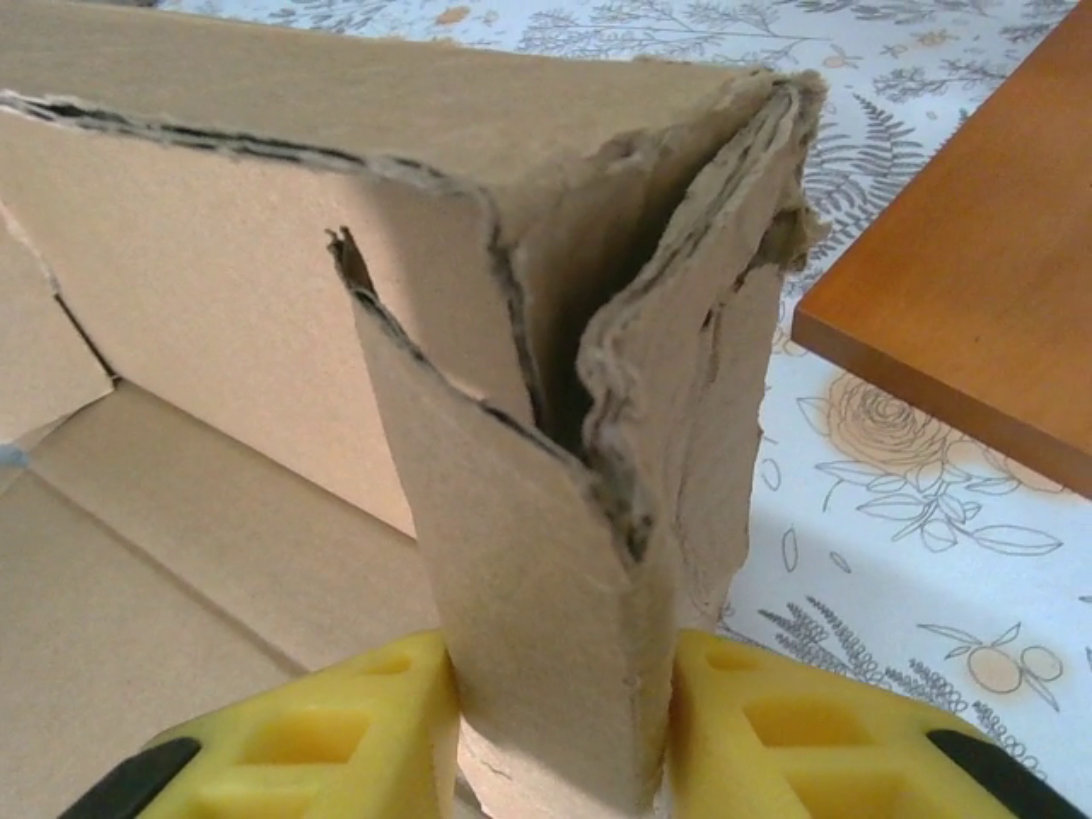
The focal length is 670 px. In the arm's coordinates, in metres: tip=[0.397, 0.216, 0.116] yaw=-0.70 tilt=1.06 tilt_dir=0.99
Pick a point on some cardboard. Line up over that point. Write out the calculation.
Cardboard: pixel (533, 340)
Where the gripper would land: (559, 662)
Error right in the picture ≈ 0.008 m, ignoring height (the point only appears left of the landing spot because of the viewpoint)
Error up in the picture ≈ 0.013 m
Picture right, in the arm's axes = (cos(yaw), sin(yaw)) = (cos(-0.70), sin(-0.70)) = (0.765, -0.644)
Picture up, in the arm's axes = (-sin(yaw), cos(yaw)) = (0.644, 0.765)
Move = error right × picture right + error up × picture up = 0.008 × (0.765, -0.644) + 0.013 × (0.644, 0.765) = (0.014, 0.005) m
New position = tip + move = (0.397, 0.216) + (0.014, 0.005) = (0.411, 0.221) m
Distance to move = √(0.014² + 0.005²) = 0.015 m
Lined up already (within 0.02 m)? 0.015 < 0.02, so yes
